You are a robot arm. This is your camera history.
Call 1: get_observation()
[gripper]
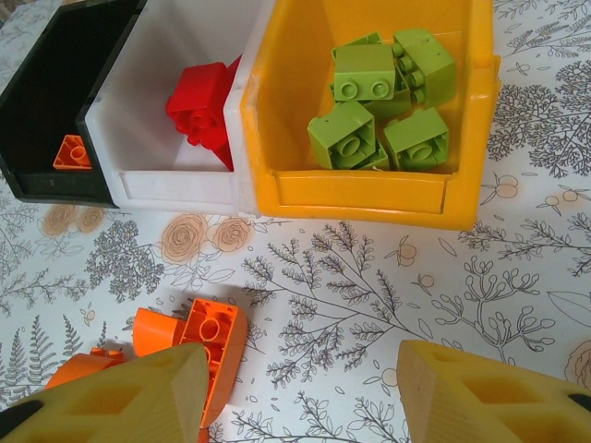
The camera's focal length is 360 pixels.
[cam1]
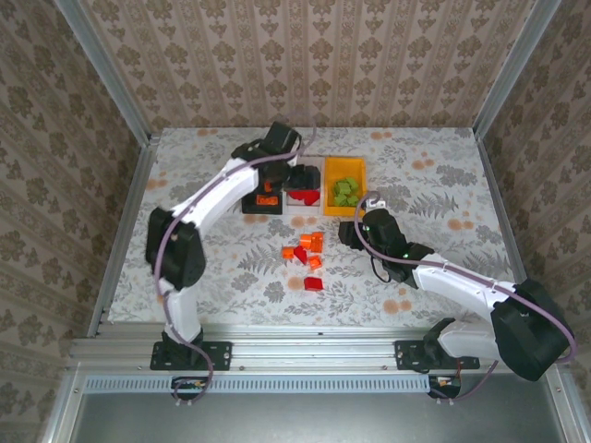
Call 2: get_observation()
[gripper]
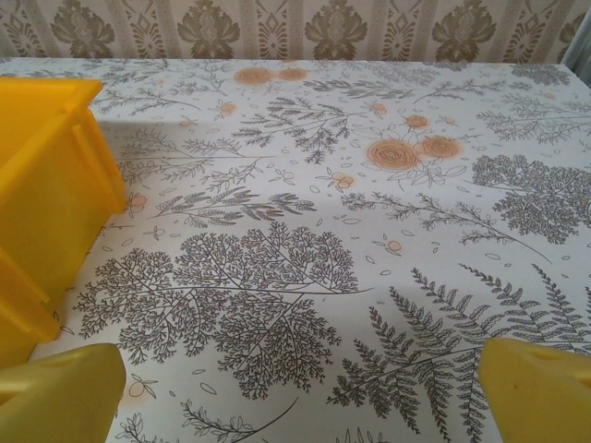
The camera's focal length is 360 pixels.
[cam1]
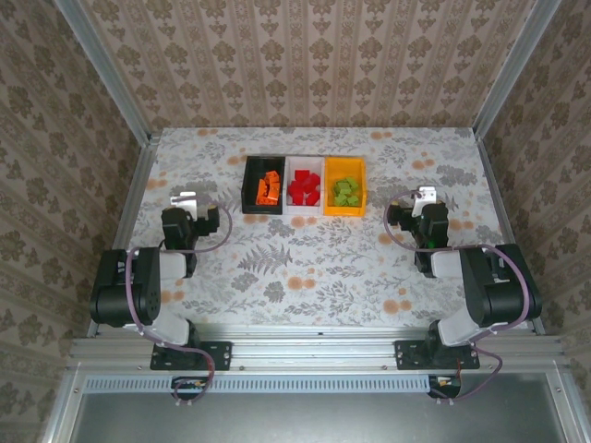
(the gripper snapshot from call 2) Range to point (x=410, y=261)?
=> Around 21.5 cm.
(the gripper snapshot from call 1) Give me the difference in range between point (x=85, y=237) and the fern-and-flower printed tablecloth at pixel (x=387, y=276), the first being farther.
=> Around 9.8 cm.
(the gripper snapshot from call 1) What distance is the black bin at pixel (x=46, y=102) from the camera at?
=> Around 31.9 cm.
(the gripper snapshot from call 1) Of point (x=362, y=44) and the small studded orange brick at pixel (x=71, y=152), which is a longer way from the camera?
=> The small studded orange brick at pixel (x=71, y=152).
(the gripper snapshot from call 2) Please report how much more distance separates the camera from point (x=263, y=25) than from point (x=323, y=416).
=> Around 23.5 cm.
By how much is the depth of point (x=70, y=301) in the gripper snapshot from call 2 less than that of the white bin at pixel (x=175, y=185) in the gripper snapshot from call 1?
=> 4.0 cm.
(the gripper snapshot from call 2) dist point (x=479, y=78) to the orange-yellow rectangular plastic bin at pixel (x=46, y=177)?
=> Around 39.1 cm.
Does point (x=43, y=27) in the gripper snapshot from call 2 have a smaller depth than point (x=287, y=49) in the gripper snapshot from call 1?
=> No.
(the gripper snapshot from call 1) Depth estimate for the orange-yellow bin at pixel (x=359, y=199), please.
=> Around 19.2 cm.
